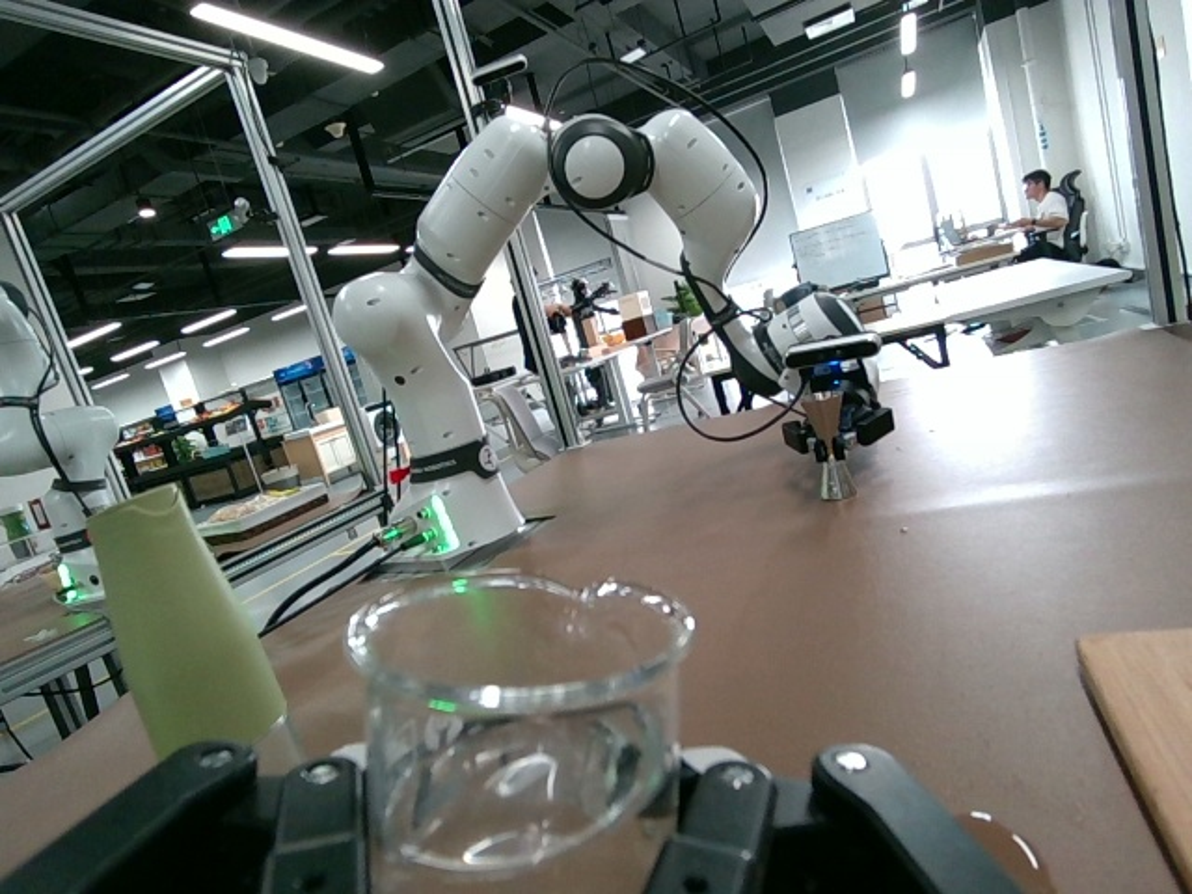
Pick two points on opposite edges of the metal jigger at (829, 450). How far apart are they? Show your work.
Physical size ≈ 12.1 cm
Endpoints: (820, 394), (837, 500)
Apparent size = √((837 - 820)² + (500 - 394)²) = 107 px
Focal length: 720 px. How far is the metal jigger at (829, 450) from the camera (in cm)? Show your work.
Depth = focal length · physical size / apparent size = 720 · 12.1 / 107 = 81.4 cm
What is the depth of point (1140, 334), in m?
1.209
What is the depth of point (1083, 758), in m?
0.339
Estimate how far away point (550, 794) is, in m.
0.114
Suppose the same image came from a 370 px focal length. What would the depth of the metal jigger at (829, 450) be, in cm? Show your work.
Depth = focal length · physical size / apparent size = 370 · 12.1 / 107 = 41.8 cm
